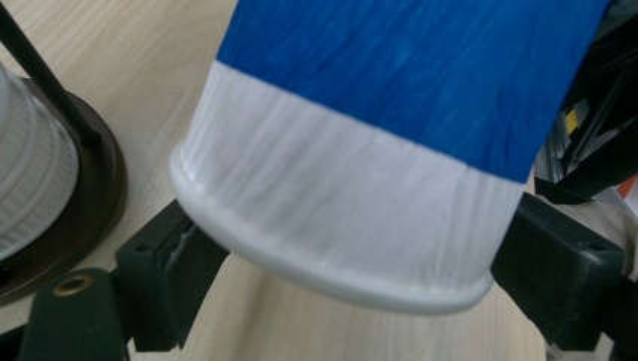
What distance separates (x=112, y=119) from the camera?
17.1 centimetres

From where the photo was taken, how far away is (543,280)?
64mm

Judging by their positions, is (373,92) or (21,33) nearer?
(373,92)

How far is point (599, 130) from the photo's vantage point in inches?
42.78

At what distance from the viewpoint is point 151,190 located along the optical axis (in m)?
0.160

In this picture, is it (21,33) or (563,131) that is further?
(563,131)

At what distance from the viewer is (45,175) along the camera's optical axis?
0.123 metres

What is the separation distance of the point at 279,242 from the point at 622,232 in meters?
0.396

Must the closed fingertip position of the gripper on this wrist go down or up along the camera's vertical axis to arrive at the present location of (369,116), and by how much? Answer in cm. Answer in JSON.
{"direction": "up", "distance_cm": 1.8}

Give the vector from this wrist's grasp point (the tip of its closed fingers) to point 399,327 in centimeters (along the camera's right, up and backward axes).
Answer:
(3.0, -6.5, -4.6)

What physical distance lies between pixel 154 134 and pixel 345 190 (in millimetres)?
152

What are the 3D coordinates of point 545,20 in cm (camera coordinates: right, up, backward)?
(4.2, 3.0, -6.0)

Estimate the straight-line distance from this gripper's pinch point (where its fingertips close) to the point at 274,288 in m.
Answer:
0.067

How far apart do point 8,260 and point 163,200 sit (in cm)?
5.9

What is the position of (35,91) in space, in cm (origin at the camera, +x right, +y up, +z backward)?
(-13.6, 4.3, -15.5)

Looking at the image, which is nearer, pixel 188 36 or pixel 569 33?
pixel 569 33

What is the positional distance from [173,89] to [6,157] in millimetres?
95

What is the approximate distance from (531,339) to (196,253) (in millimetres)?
184

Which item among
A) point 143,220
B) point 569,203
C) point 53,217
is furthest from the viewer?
point 569,203

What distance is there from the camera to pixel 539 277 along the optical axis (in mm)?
66

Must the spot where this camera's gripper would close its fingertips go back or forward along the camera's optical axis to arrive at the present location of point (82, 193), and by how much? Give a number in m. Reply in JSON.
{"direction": "forward", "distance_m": 0.027}

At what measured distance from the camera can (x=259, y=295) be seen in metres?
0.151

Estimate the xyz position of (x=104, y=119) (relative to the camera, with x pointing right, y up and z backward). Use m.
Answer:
(-0.113, 0.032, -0.170)

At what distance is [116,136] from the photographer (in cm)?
16.8

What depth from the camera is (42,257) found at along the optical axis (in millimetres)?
129

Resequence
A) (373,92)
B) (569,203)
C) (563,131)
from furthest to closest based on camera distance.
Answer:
1. (563,131)
2. (569,203)
3. (373,92)
